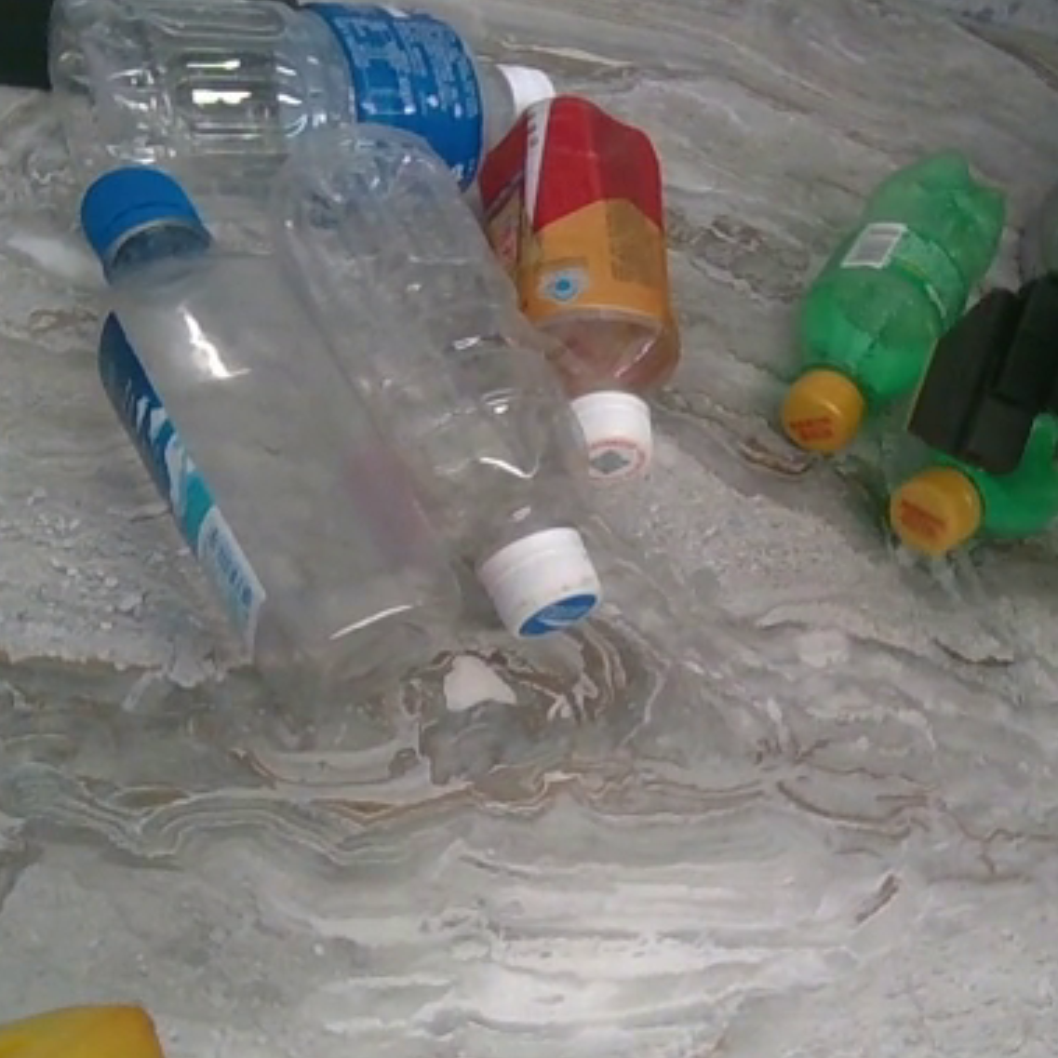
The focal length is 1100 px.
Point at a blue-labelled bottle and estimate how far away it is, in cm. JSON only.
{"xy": [297, 509], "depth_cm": 27.1}
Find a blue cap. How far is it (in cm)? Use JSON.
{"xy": [135, 196], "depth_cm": 30.4}
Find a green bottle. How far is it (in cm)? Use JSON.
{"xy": [891, 288], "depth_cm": 42.7}
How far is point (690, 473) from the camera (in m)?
0.41
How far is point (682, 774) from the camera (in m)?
0.35
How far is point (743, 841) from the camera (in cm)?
34.7
